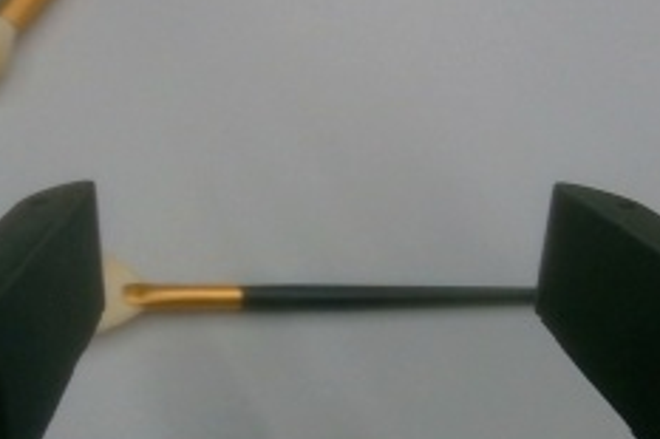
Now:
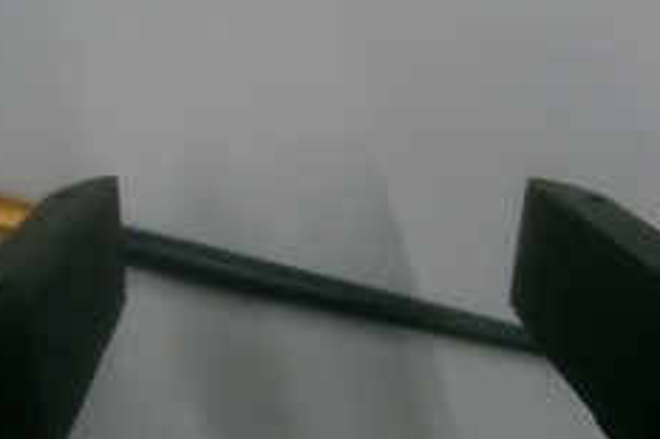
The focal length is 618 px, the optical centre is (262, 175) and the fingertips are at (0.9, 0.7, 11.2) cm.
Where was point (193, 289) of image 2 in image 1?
[277, 316]
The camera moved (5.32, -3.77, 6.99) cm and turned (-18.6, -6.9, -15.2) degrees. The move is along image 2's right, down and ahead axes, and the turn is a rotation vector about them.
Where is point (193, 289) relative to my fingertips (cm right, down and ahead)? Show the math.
Same point in image 1: (277, 316)
Lens distortion: small
Corrected for the turn = (277, 316) rotated by (18.6, 6.9, 15.2) degrees = (340, 124)
Shift in y = 124 - 289 = -165 px
Pixels from centre = 124 - 175 = -51 px
Depth = (focal length * move down - pixels from centre * move ahead) / shift = (618 * (-3.77) - (-51) * 6.99) / (-165) = (-2329.86 - (-356.49)) / (-165) = -1973.37 / (-165) = 12.0 cm
Right of the camera = (x - centre x) * depth / focal length = (193 - 262) * 12.0 / 618 = -1.3 cm
Down from the camera = (y - centre y) * depth / focal length = (289 - 175) * 12.0 / 618 = 2.2 cm
From the fingertips = (right, down, depth) - fingertips = (-1.3, 2.2, 12.0) - (0.9, 0.7, 11.2) = (-2.2, 1.5, 0.8) cm
Would closing now pinch that exact spot? maybe
